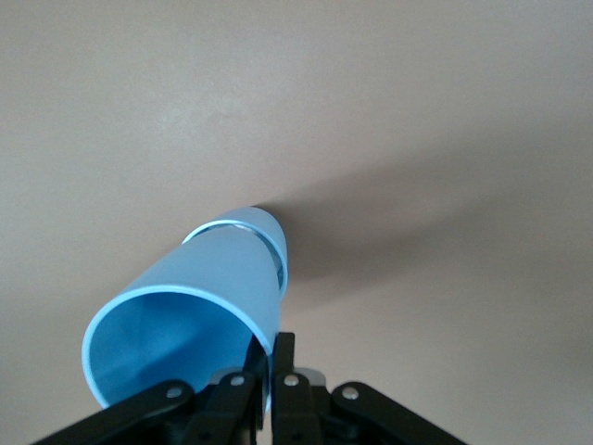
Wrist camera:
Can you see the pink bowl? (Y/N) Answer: N
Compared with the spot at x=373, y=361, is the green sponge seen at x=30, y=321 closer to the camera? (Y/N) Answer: Green sponge not visible
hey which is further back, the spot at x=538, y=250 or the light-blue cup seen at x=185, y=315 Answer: The spot at x=538, y=250
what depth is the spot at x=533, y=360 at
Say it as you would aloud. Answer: Thirty-seven centimetres
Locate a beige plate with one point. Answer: Not visible
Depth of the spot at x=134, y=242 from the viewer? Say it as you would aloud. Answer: Thirty-six centimetres
